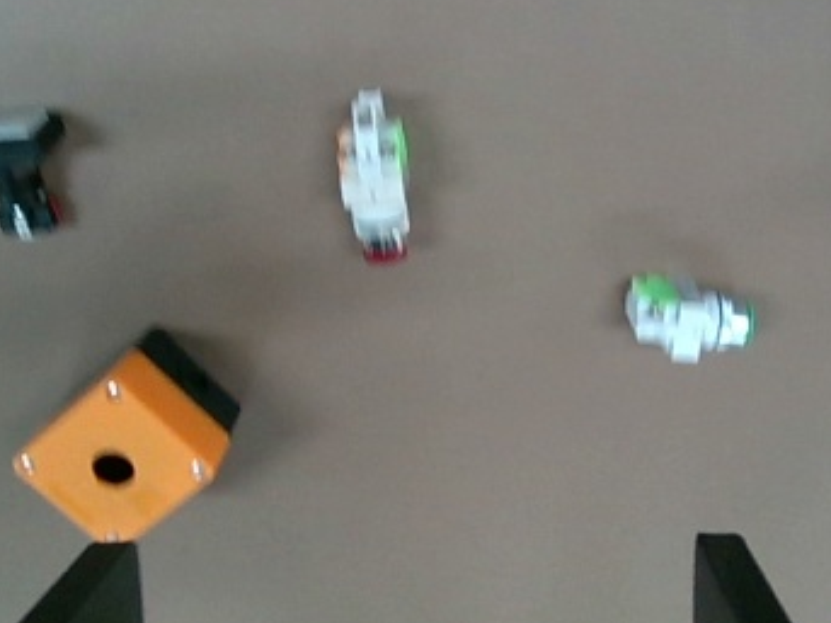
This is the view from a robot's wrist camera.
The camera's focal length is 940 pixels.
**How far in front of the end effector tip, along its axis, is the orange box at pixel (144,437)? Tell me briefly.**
That'd be 0.294 m.

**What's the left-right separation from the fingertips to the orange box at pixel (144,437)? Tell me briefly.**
It's 0.158 m left.

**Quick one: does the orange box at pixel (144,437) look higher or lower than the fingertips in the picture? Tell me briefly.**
The orange box at pixel (144,437) is higher in the picture.

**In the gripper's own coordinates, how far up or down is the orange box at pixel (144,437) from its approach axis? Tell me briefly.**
It's 0.080 m down in the gripper's frame.

